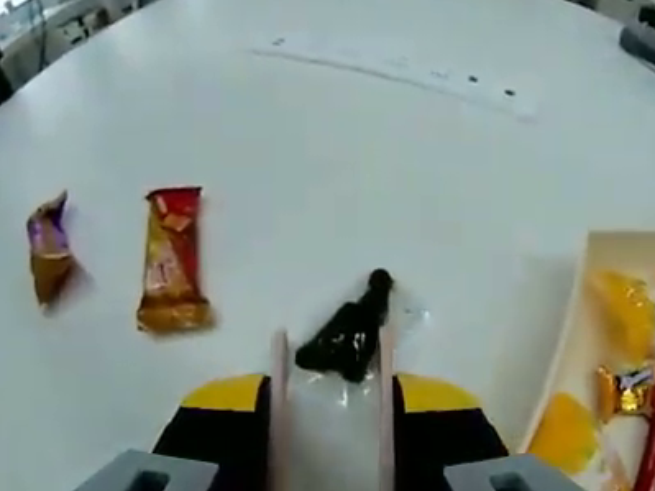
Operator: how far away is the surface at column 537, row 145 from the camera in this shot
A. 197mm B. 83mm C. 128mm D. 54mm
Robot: A. 197mm
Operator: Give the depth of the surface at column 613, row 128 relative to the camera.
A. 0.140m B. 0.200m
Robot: B. 0.200m
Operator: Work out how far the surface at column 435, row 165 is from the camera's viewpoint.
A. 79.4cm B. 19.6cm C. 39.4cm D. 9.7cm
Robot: B. 19.6cm
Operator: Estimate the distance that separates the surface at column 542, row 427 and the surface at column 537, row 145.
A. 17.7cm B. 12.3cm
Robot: A. 17.7cm
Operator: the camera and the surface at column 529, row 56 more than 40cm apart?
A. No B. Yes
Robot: A. No
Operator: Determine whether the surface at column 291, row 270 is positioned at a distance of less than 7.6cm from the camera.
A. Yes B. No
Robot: B. No
